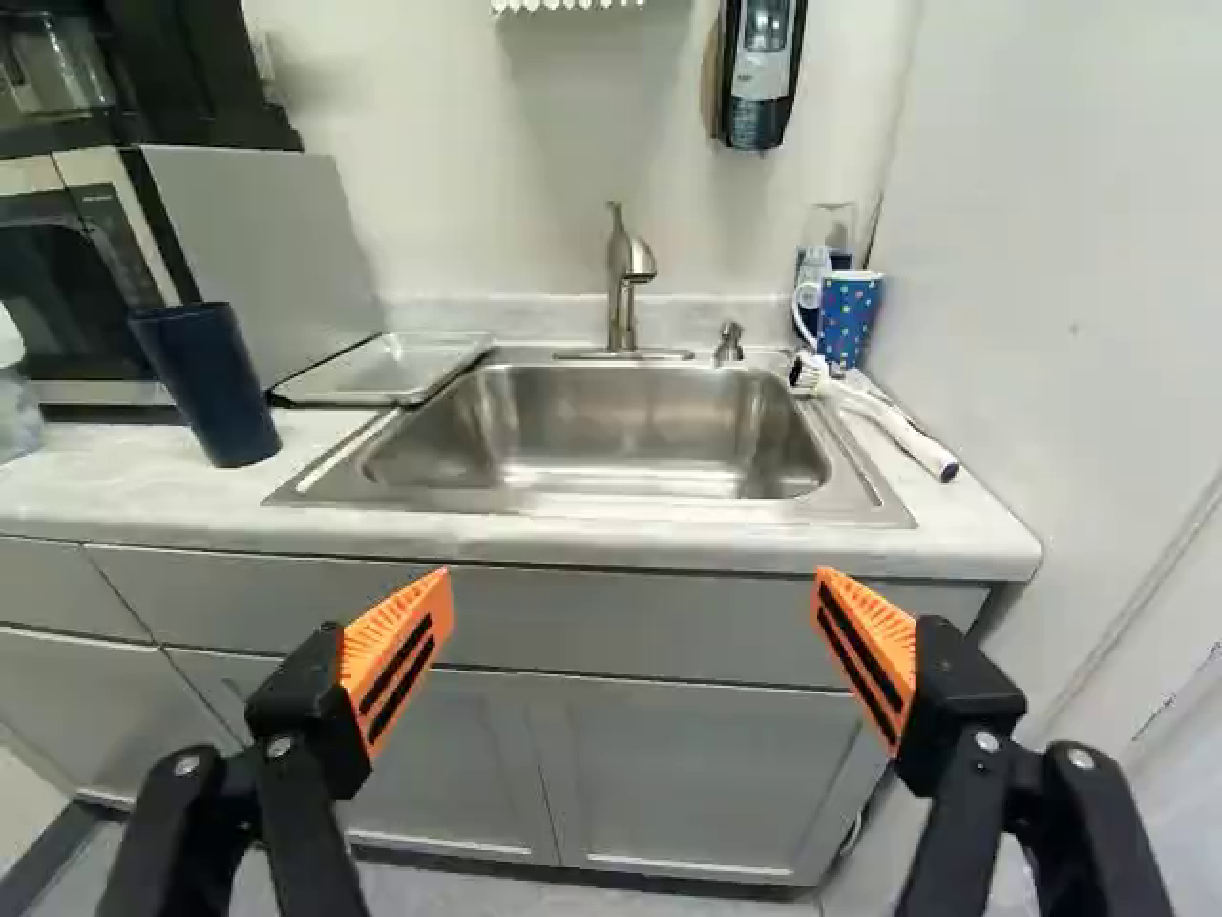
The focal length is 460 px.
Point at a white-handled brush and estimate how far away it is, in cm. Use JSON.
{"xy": [812, 381], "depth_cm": 63.3}
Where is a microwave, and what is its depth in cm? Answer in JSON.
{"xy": [117, 234], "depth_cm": 47.9}
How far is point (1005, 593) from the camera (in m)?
0.414
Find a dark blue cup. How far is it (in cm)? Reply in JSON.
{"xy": [193, 344], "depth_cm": 44.5}
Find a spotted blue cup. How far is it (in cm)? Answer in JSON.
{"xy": [850, 300], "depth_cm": 68.9}
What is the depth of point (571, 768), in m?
0.621
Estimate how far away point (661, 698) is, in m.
0.517
